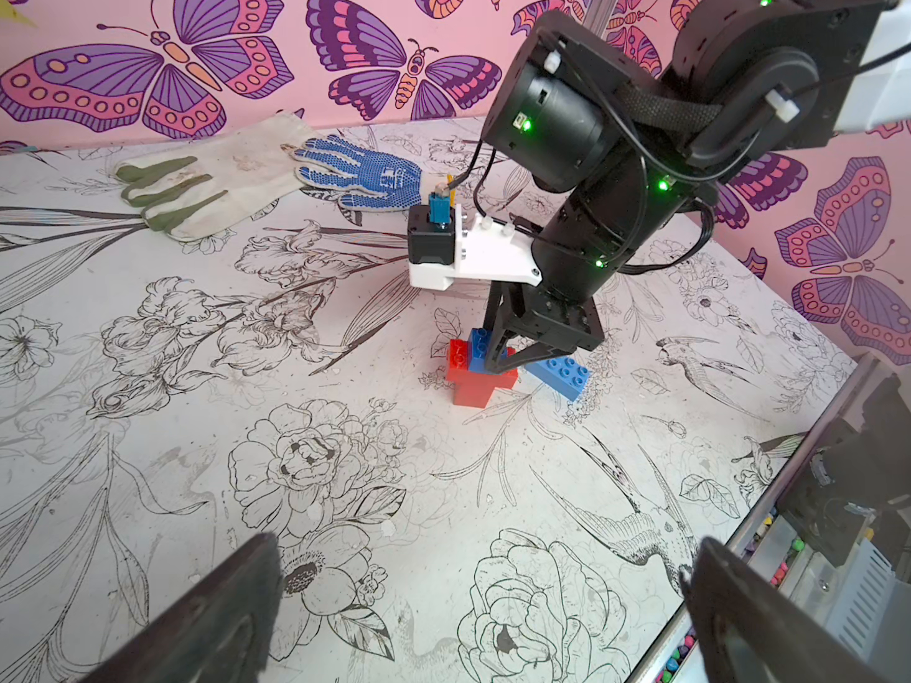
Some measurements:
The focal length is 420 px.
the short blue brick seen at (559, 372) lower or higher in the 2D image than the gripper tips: Higher.
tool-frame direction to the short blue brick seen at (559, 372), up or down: Down.
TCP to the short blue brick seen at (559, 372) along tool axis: 0.311 meters.
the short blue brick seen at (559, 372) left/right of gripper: Right.
